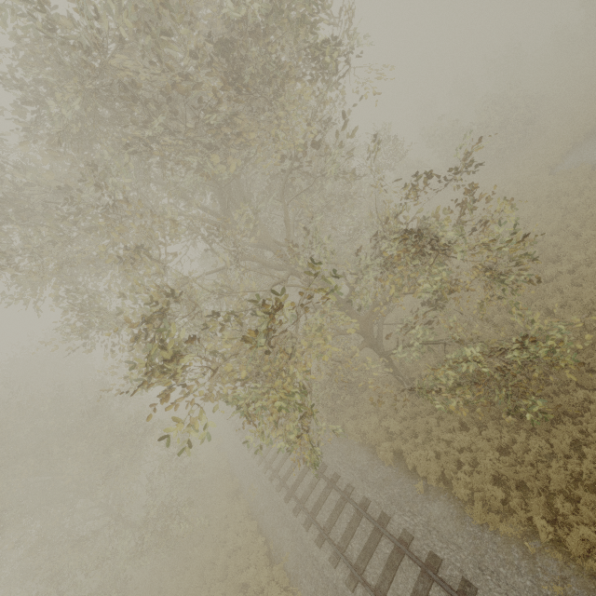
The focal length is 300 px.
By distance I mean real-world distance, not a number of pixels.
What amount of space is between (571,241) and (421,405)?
1032 cm

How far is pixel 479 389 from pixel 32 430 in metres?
20.9

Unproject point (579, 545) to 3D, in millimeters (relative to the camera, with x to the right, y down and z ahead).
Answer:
(6920, 6074, 7320)

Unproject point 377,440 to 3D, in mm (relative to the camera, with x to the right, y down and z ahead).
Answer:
(3611, 6441, 13516)

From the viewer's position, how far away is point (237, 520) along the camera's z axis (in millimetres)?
16234

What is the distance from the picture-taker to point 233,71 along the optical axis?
21.9 feet

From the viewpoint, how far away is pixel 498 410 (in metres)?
11.0

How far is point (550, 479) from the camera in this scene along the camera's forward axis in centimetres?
876

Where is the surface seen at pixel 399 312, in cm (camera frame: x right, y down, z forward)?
(670, 96, 1975)

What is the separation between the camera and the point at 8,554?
2062cm

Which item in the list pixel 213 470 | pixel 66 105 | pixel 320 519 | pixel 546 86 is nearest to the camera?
pixel 66 105

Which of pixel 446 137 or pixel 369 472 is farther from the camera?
pixel 446 137

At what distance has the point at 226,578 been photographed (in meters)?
14.5

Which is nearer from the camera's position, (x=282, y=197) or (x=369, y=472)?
(x=282, y=197)

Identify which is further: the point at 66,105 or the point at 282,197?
the point at 282,197

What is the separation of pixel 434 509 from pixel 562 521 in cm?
333

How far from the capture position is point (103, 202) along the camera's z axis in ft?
36.8

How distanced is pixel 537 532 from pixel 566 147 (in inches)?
949

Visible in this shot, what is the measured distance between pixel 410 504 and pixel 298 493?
5.82 m

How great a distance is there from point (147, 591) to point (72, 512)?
21.4 feet

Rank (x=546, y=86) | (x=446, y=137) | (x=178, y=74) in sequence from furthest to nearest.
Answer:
(x=546, y=86) → (x=446, y=137) → (x=178, y=74)

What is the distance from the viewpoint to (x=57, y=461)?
50.7ft

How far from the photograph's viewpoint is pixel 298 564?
38.7ft
